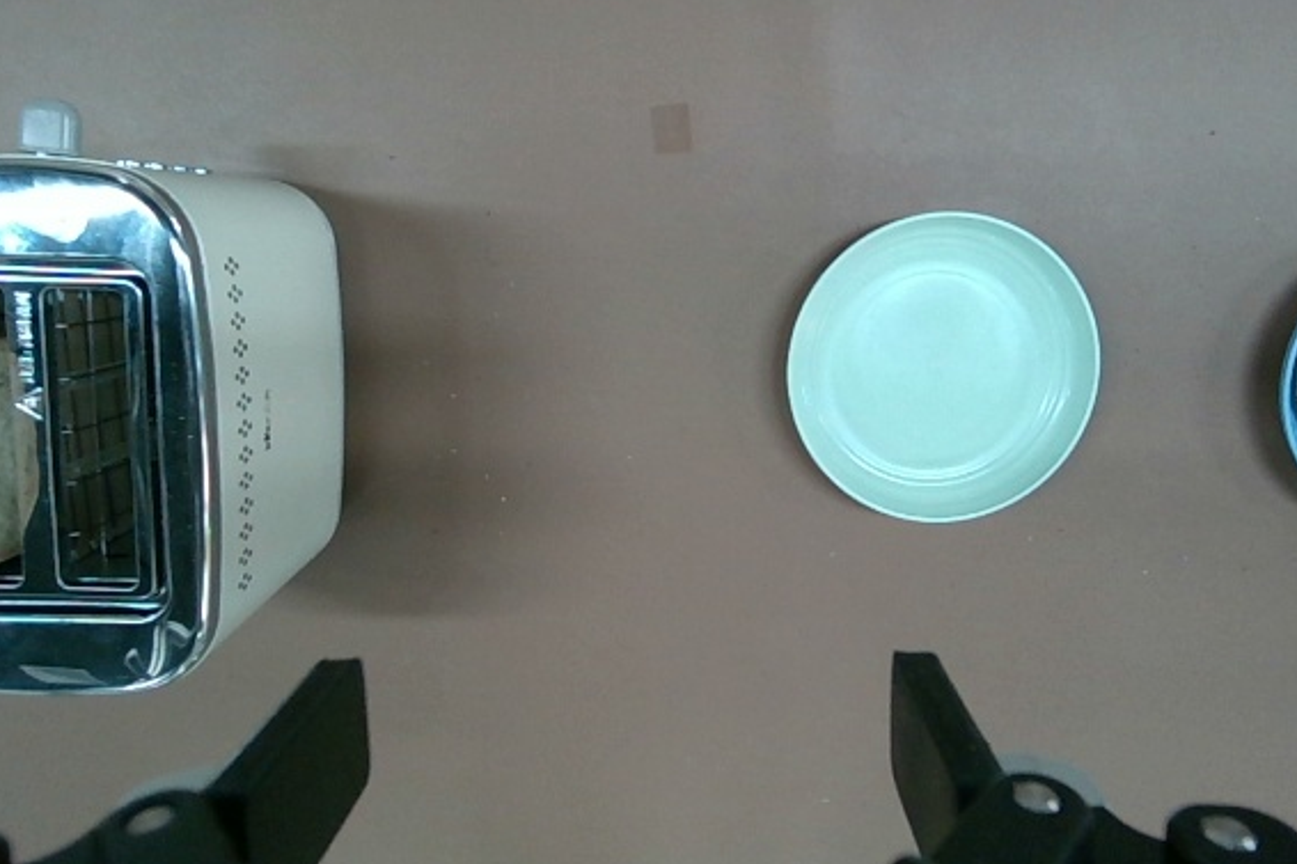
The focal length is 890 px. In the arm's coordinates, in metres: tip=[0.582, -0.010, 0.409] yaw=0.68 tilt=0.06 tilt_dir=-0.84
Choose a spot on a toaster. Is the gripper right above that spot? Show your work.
Toaster: at (145, 308)
Going straight down, the gripper lands at: (672, 342)
Offset right in the picture ≈ -0.227 m
Offset up in the picture ≈ 0.049 m
Picture right, in the arm's axes = (cos(yaw), sin(yaw)) = (cos(0.68), sin(0.68)) = (0.778, 0.629)
Picture up, in the arm's axes = (-sin(yaw), cos(yaw)) = (-0.629, 0.778)
Move = offset right * picture right + offset up * picture up = -0.227 * (0.778, 0.629) + 0.049 * (-0.629, 0.778) = (-0.207, -0.105) m
Target = tip + move = (0.582, -0.010) + (-0.207, -0.105) = (0.375, -0.115) m
Distance to move = sqrt((-0.207)^2 + (-0.105)^2) = 0.232 m
Lined up (within 0.02 m)? 0.232 >= 0.02, so no
